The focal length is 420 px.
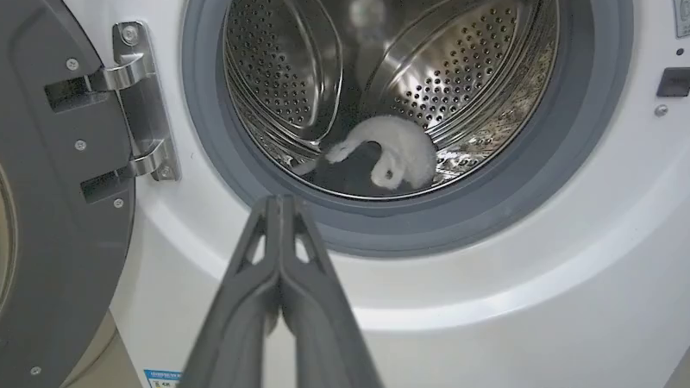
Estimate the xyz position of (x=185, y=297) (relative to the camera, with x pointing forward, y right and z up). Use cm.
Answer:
(43.3, -17.0, -11.2)

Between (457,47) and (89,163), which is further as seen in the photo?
(457,47)

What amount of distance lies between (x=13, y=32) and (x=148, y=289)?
0.931 feet

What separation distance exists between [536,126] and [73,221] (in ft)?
1.316

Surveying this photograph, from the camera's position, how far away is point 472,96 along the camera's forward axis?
742 mm

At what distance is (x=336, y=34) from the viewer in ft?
2.271

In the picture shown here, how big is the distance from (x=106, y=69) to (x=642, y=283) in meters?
0.492

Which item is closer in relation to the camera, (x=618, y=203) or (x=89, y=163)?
(x=89, y=163)

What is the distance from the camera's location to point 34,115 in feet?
0.831

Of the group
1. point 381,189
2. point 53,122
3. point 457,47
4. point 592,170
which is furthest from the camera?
point 457,47

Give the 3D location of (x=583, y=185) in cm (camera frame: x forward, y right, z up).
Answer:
(38.2, 20.0, 0.7)

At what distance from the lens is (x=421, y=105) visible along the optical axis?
2.480 feet

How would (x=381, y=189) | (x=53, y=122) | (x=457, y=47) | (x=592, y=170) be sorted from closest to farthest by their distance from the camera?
(x=53, y=122) < (x=592, y=170) < (x=381, y=189) < (x=457, y=47)

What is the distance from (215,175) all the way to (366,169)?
8.28 inches

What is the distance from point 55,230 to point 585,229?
1.458 ft

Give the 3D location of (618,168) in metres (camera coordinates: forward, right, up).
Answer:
(0.373, 0.224, 0.021)

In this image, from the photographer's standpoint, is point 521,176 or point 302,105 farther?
point 302,105

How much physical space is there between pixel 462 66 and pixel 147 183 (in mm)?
552

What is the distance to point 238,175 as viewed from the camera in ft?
1.245

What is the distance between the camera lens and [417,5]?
0.672 m

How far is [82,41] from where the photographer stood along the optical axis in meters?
0.267

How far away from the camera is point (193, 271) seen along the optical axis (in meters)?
0.413

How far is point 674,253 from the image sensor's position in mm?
393
